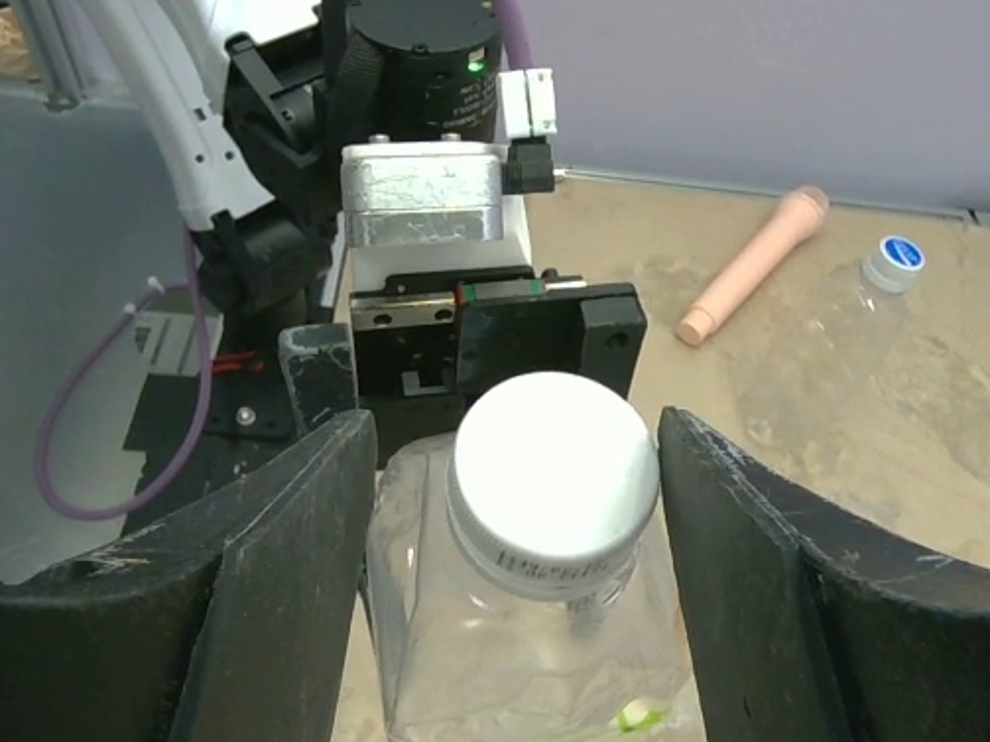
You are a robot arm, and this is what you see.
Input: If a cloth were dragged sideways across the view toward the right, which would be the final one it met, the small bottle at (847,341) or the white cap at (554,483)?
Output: The small bottle.
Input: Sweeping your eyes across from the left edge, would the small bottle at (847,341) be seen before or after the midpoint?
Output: After.
